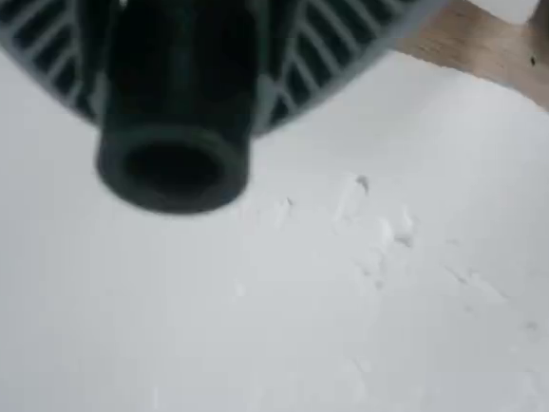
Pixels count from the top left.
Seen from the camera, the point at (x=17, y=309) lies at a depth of 24 centimeters.
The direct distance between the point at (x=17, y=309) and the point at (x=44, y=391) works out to 5 centimeters.
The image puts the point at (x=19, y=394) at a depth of 25 centimeters.
